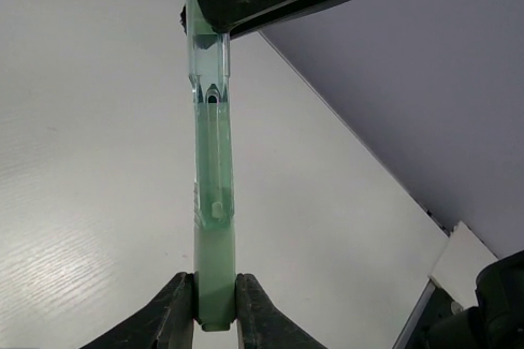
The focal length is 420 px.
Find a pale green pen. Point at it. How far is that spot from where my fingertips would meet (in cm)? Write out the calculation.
Where the fingertips would meet: at (215, 281), depth ≈ 14.9 cm
Pale green pen: at (208, 47), depth ≈ 13.1 cm
Forward = object depth - fingertip depth = 13.1 - 14.9 = -1.8 cm
Right of the fingertips ≈ -0.1 cm
Down from the fingertips ≈ -7.5 cm
Straight-line distance = sqrt(forward^2 + right^2 + down^2) = sqrt((-1.8)^2 + (-0.1)^2 + (-7.5)^2) = 7.7 cm
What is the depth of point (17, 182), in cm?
31.0
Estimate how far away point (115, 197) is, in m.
0.349
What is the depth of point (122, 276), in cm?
31.3
